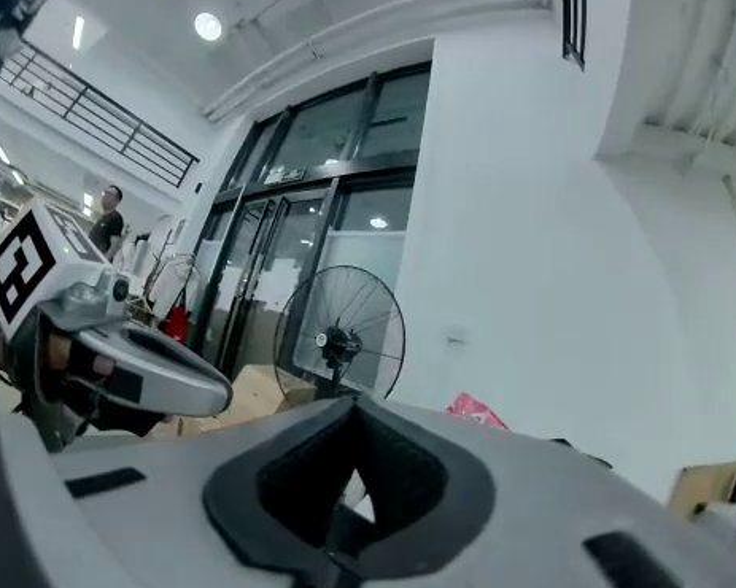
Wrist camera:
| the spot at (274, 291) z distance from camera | 241.3 centimetres |
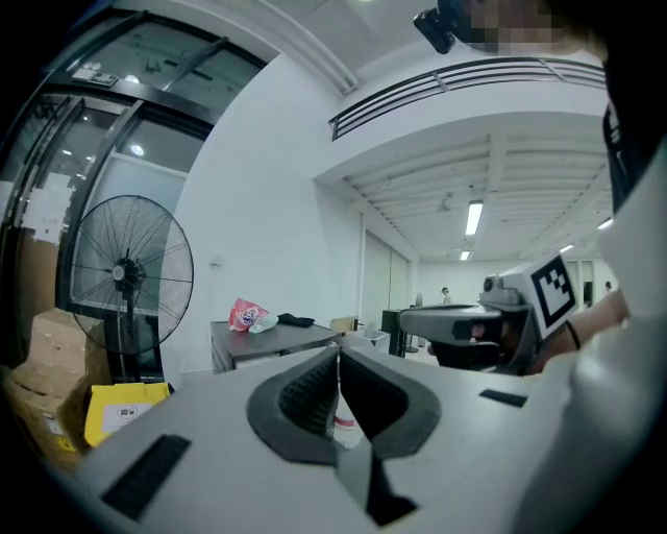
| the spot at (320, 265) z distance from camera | 189.0 centimetres |
